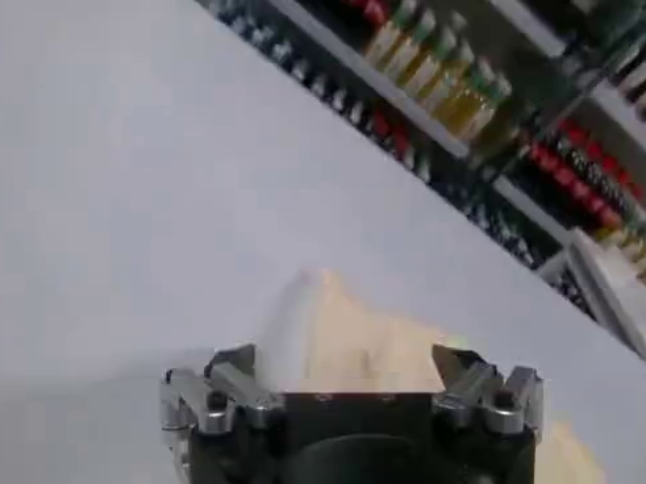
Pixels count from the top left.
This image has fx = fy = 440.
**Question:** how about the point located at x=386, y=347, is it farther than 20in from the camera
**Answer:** no

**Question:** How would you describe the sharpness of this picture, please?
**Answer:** Rather blurry and soft.

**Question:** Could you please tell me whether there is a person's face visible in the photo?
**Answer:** No, there isn't.

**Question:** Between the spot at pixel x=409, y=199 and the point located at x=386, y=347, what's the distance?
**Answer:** around 10.6in

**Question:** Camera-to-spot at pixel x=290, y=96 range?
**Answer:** around 20.3in

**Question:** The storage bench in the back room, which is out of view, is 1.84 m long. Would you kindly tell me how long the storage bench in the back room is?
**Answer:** The storage bench in the back room is 1.84 m long.

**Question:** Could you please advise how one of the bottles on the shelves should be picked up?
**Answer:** Please grip it firmly around the body and keep it upright, taking care not to knock over its neighbours.

